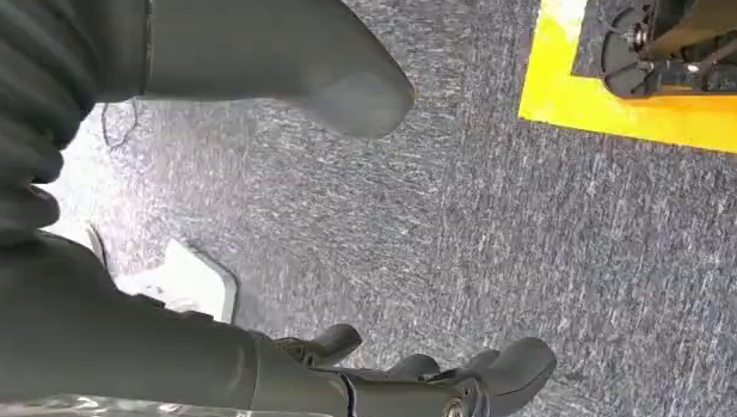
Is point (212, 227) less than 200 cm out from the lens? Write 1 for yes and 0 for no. 1
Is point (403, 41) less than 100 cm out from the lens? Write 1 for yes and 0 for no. 1
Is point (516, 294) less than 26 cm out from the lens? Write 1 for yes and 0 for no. 0
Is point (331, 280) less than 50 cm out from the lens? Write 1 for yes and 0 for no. 0
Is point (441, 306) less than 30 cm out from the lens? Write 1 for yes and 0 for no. 0
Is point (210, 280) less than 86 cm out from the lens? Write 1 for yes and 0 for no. 0
